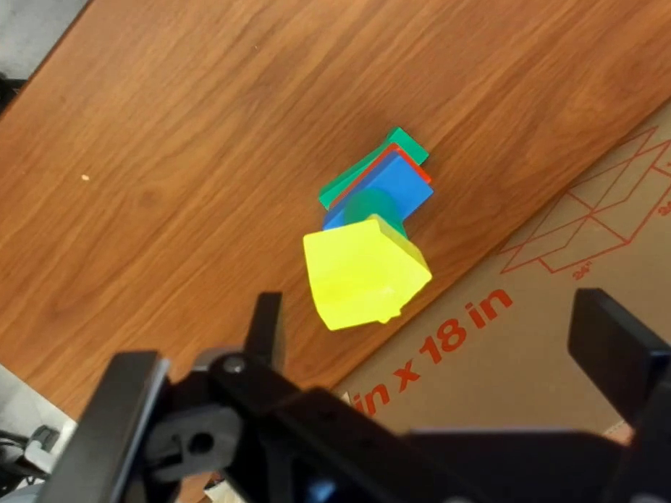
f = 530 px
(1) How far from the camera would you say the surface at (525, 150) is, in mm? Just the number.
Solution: 402
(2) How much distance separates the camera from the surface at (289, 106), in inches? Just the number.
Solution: 15.6
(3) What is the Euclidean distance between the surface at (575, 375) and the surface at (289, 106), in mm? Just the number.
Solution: 268
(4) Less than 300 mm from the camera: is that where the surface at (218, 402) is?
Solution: yes
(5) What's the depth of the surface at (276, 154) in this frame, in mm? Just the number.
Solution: 408
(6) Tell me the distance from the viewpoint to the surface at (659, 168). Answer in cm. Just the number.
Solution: 36.6
